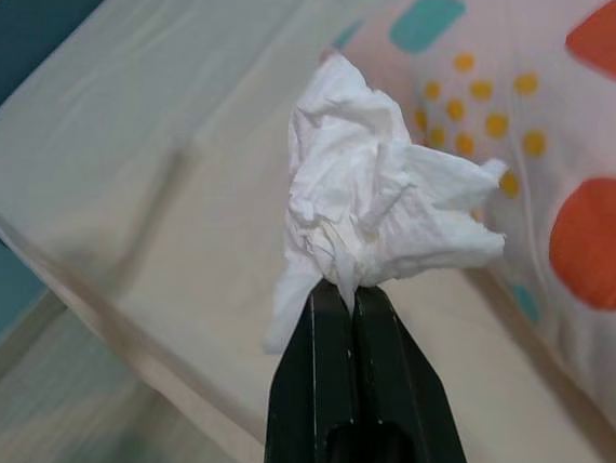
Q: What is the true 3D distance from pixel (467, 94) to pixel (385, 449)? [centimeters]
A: 27.5
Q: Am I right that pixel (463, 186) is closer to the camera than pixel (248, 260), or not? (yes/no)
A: Yes.
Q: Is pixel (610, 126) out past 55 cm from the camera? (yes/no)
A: No.
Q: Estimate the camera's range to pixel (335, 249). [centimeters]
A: 9.9
